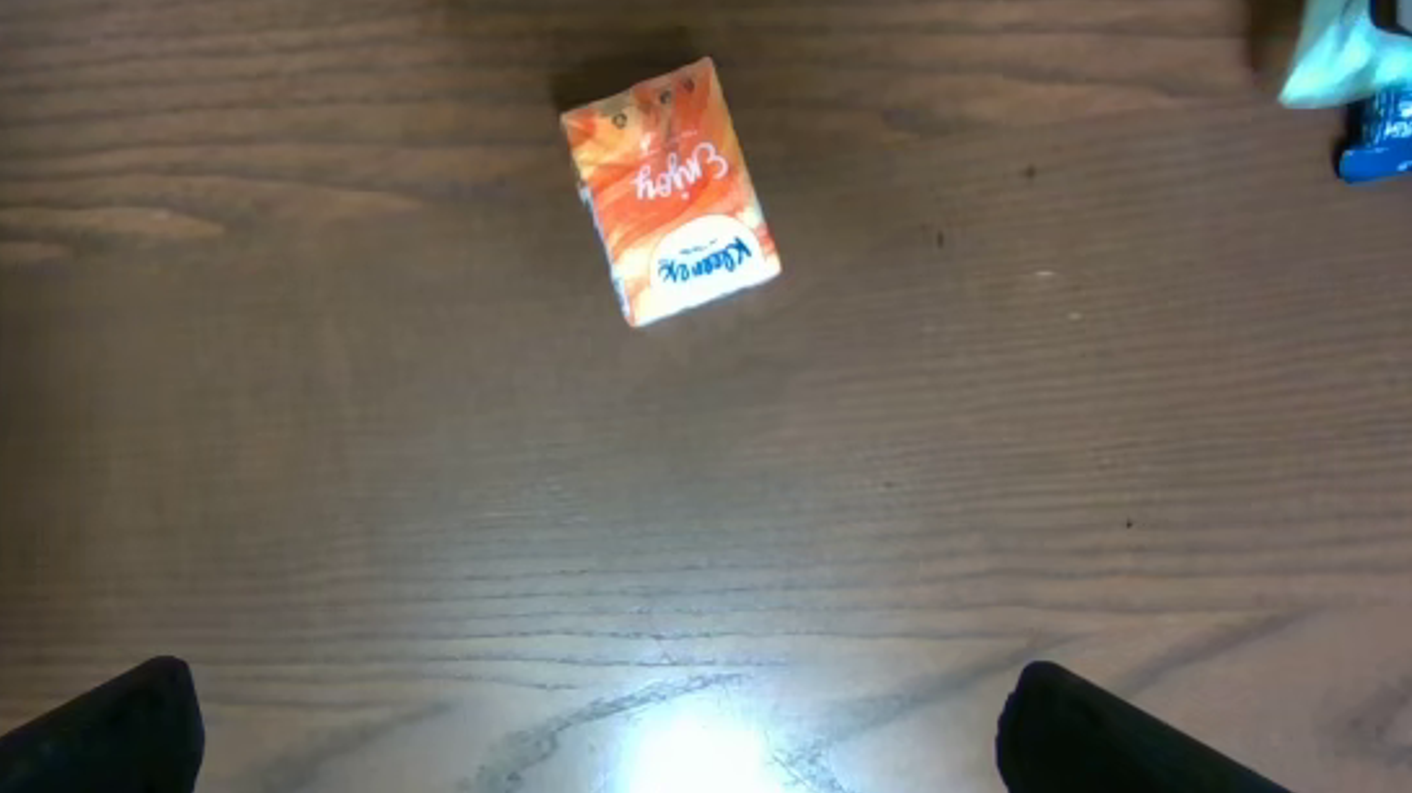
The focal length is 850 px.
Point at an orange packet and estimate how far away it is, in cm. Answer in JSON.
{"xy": [654, 138], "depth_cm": 27.1}
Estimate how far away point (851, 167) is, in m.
0.30
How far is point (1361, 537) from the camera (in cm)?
29.0
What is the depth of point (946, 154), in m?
0.29
